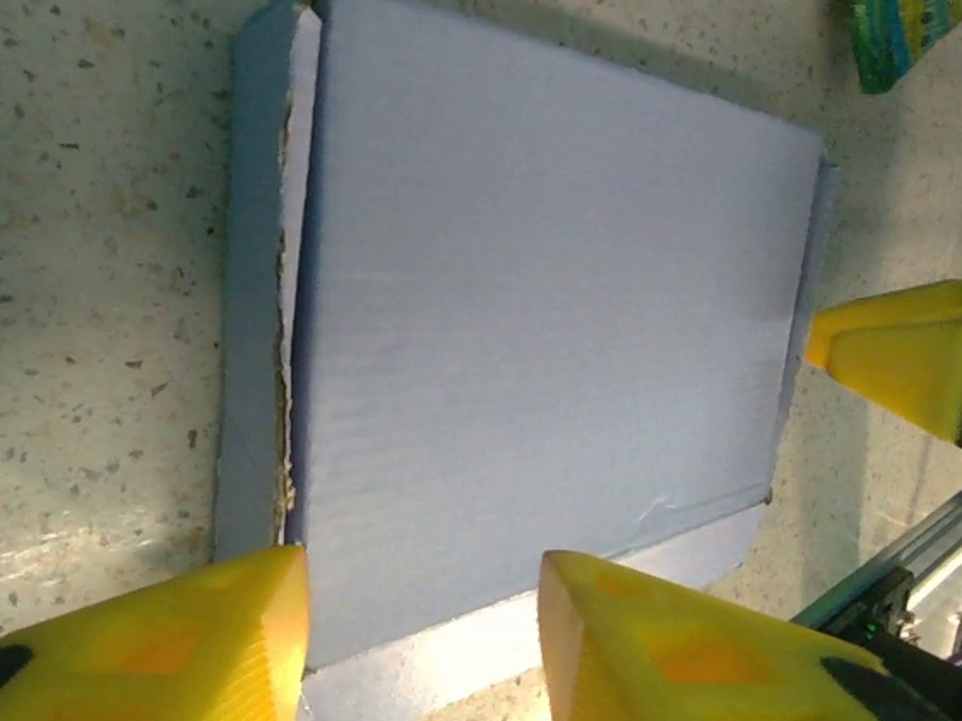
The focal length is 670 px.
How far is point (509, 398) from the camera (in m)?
0.155
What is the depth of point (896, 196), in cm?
34.5
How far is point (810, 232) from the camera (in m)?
0.229
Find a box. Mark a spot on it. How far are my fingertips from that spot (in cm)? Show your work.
Where the fingertips would meet: at (423, 584), depth ~ 9.3 cm
Box: at (519, 256), depth ~ 14.8 cm
Ahead = object depth - fingertip depth = 14.8 - 9.3 = 5.5 cm
Right of the fingertips ~ 2.2 cm
Down from the fingertips ~ -5.3 cm
Distance = sqrt(ahead**2 + right**2 + down**2) = sqrt(5.5**2 + 2.2**2 + (-5.3)**2) = 7.9 cm
